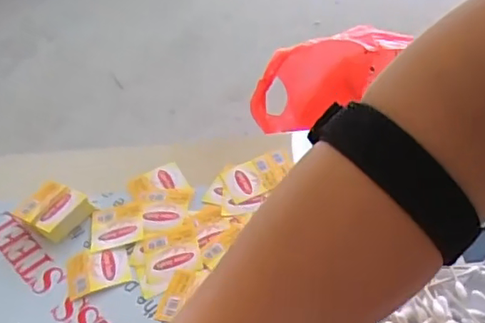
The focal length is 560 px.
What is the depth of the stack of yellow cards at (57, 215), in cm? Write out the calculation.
Edge pixels: (36, 231), (81, 192)
Physical size ~ 4.6 cm
Size in pixels = sqrt((81 - 36)**2 + (231 - 192)**2) = 60 px
Depth = focal length * physical size / size in pixels = 560 * 4.6 / 60 = 42.9 cm
